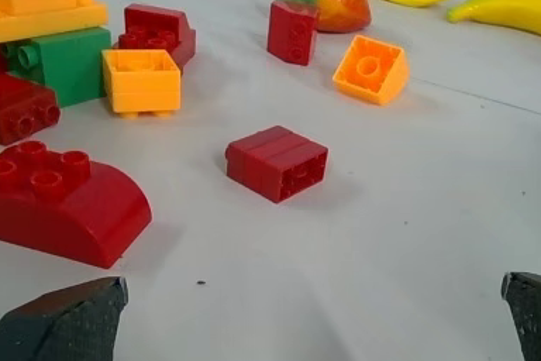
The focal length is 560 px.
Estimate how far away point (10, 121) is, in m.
0.23
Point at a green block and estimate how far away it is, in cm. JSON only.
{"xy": [66, 65], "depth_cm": 25.4}
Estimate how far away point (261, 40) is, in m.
0.40
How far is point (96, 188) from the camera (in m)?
0.18
